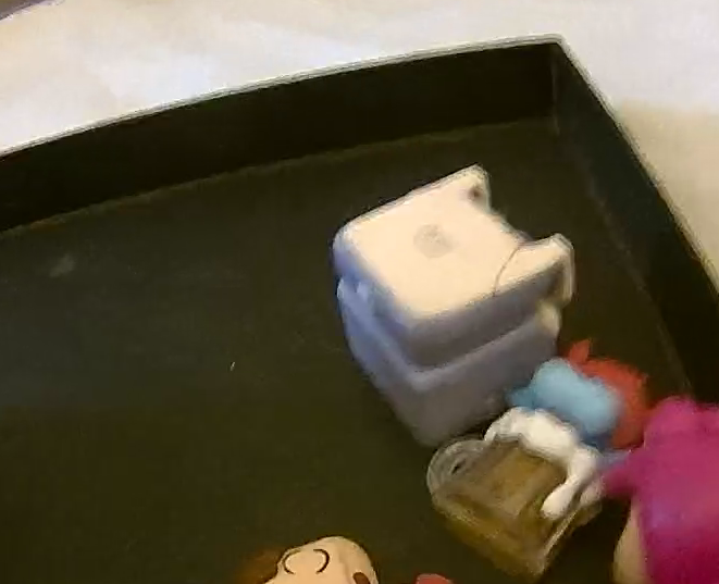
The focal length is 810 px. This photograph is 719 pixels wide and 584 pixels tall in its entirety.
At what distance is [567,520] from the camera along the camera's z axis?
0.160 meters

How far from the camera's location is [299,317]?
236 mm

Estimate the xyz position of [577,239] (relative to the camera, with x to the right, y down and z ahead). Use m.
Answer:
(0.066, -0.017, 0.242)

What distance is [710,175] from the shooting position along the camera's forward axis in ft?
0.850

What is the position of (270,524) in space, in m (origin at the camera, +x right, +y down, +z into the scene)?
(-0.021, 0.054, 0.183)

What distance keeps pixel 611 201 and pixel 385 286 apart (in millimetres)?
100

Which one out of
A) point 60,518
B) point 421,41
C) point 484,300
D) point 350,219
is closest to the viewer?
point 484,300

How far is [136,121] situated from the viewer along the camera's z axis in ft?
0.926

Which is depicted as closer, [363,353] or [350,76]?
[363,353]

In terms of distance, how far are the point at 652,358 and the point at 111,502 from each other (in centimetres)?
14.4

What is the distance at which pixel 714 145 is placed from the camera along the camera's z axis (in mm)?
274

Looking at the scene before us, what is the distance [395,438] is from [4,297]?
0.516ft

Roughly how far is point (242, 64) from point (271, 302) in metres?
0.206

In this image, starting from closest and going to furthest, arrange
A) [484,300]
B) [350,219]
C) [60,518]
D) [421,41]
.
[484,300] < [60,518] < [350,219] < [421,41]

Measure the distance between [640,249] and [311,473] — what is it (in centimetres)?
11.1

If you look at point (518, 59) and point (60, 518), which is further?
point (518, 59)

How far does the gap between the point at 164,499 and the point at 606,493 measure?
0.348 ft

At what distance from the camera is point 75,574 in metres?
0.180

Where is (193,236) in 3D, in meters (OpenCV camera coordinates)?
(-0.056, -0.020, 0.274)

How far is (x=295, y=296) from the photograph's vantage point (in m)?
0.243

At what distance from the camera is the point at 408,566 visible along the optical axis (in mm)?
169

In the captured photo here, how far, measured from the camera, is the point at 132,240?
0.916ft
